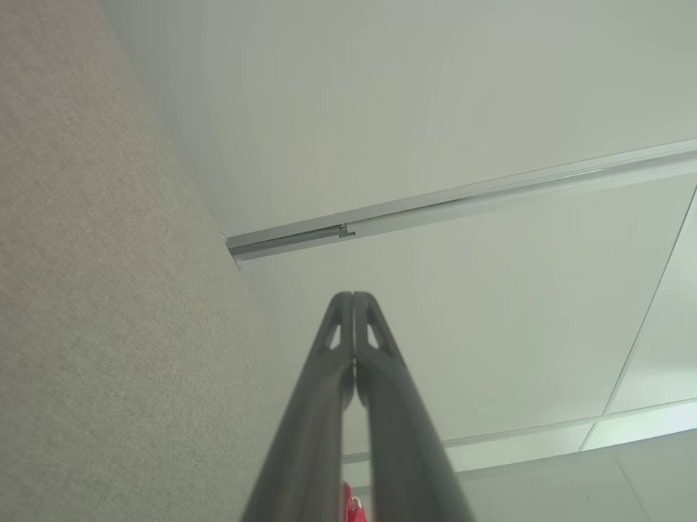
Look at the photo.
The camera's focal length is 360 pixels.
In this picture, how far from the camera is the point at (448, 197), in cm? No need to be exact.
72 centimetres
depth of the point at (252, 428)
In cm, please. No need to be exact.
36 centimetres
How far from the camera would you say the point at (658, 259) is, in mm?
799 millimetres
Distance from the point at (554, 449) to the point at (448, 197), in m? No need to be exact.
1.00 metres
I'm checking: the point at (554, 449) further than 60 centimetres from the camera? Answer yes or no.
Yes
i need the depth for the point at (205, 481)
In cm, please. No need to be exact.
26 centimetres
